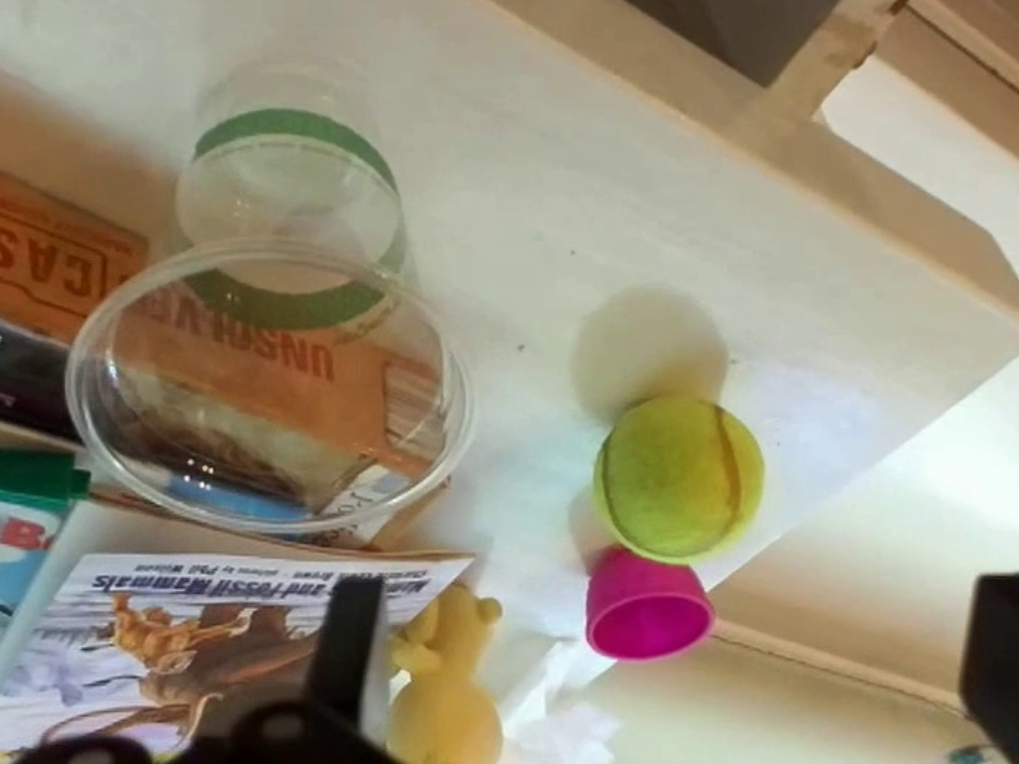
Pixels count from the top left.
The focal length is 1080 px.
Query: Does the tennis ball seen at x=680, y=460 come in narrower than 1 in?
Result: No.
Query: In screen terms, is the tennis ball seen at x=680, y=460 up or down from the magenta cup seen at x=646, y=603?
Result: Up.
Query: Toward which side of the image, left or right, must the tennis ball seen at x=680, y=460 move to be horizontally centred?
Result: Left.
